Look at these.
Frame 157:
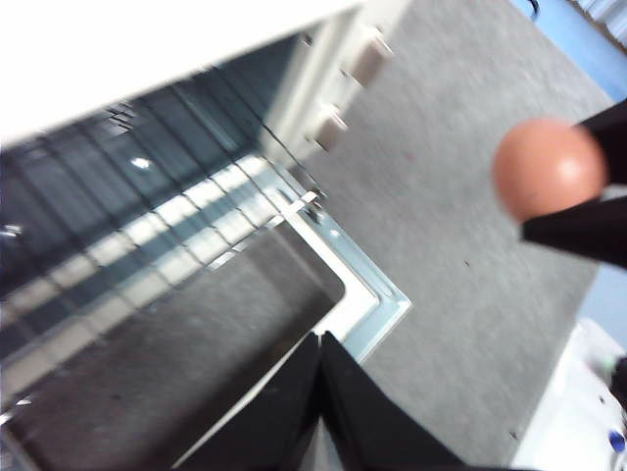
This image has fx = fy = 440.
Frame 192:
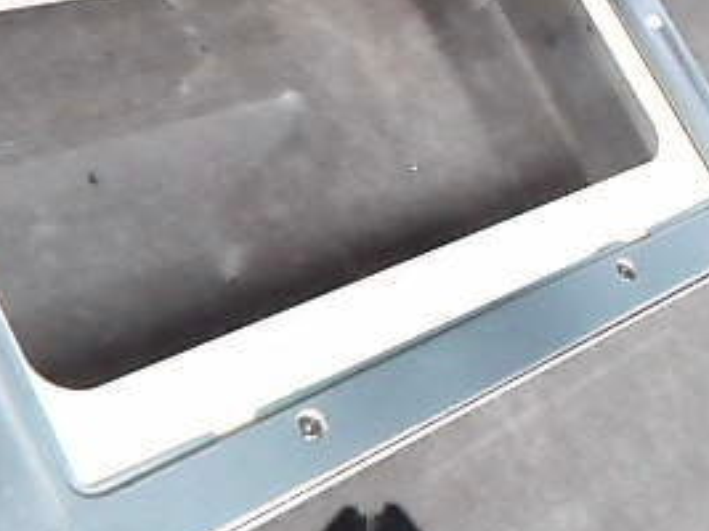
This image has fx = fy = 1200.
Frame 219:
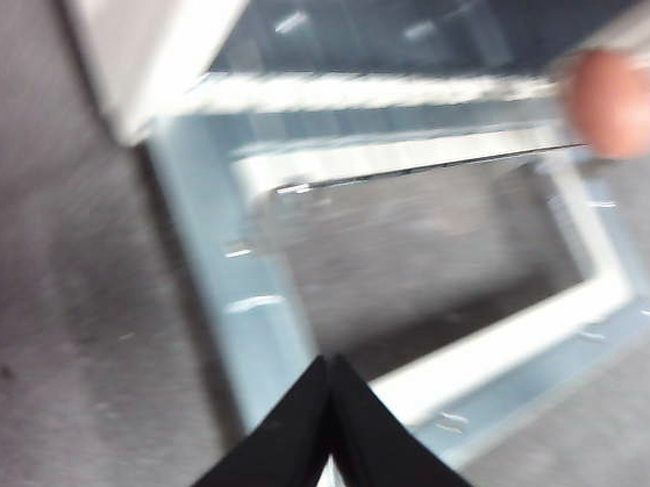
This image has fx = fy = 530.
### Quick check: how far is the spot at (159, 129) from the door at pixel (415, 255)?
16.0 cm

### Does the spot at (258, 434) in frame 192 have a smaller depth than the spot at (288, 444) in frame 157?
Nope

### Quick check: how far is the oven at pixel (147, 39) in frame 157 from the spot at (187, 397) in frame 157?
23.6 cm

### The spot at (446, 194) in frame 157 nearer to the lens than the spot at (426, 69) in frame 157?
Yep

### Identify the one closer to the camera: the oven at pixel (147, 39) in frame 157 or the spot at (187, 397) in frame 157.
The oven at pixel (147, 39) in frame 157

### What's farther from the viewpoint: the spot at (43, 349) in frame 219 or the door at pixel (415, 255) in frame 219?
The door at pixel (415, 255) in frame 219

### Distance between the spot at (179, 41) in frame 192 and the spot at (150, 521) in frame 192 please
16.0 cm

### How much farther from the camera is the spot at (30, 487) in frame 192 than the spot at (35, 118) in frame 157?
8.3 cm

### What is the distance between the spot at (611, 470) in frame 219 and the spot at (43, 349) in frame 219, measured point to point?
33.2 cm

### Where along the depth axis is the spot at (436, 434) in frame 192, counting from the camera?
34.1 cm

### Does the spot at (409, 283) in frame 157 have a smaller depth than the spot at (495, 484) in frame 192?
Nope

